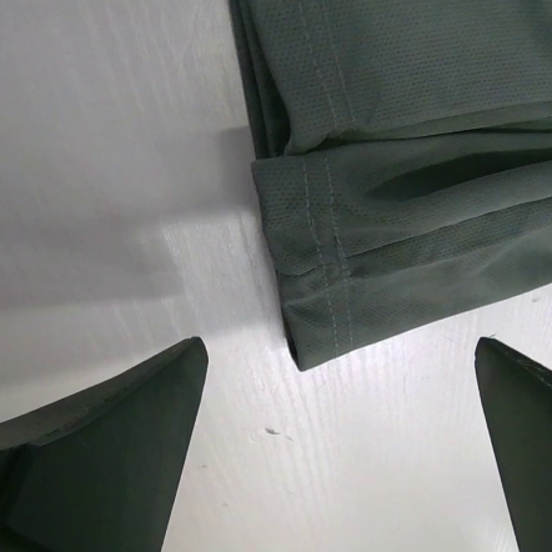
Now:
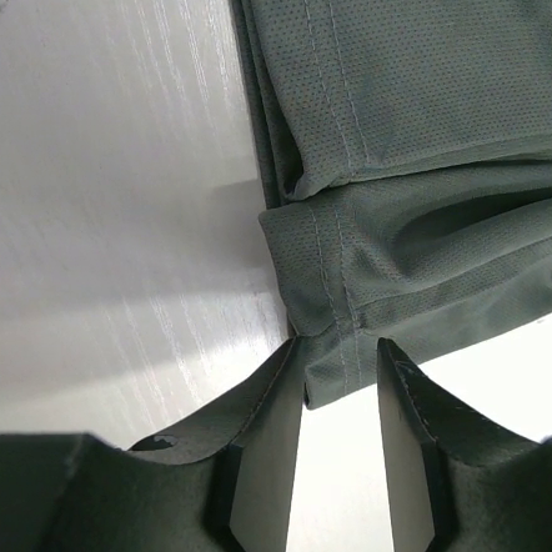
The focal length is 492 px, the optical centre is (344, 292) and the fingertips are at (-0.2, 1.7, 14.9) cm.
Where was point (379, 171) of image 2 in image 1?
[365, 134]
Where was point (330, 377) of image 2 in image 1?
[318, 324]
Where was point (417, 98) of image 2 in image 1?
[404, 64]
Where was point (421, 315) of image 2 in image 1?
[415, 268]
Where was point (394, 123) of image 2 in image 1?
[380, 88]
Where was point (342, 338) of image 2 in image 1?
[329, 283]
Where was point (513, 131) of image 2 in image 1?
[499, 100]
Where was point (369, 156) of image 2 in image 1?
[355, 119]
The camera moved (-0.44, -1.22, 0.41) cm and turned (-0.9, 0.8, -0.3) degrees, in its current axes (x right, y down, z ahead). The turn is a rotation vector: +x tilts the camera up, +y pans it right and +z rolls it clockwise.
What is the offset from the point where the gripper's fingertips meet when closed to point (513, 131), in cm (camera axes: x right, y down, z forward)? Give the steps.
Match in image 1: (499, 100)
Lens distortion: small
Without the rotation = (499, 100) rotated by (0.9, -0.8, 0.3) degrees = (493, 93)
Disparity in y = 93 - 131 = -38 px
Pixels from centre = 93 - 292 = -199 px
Depth = (focal length * move down - pixels from centre * move ahead) / disparity = (492 * (-1.22) - (-199) * 0.41) / (-38) = (-600.24 - (-81.59)) / (-38) = -518.65 / (-38) = 13.6 cm
Right of the camera = (x - centre x) * depth / focal length = (513 - 344) * 13.6 / 492 = 4.7 cm
Down from the camera = (y - centre y) * depth / focal length = (131 - 292) * 13.6 / 492 = -4.5 cm
From the fingertips = (right, down, depth) - fingertips = (4.7, -4.5, 13.6) - (-0.2, 1.7, 14.9) = (4.9, -6.2, -1.3) cm
Would the fingertips close on that exact spot? no
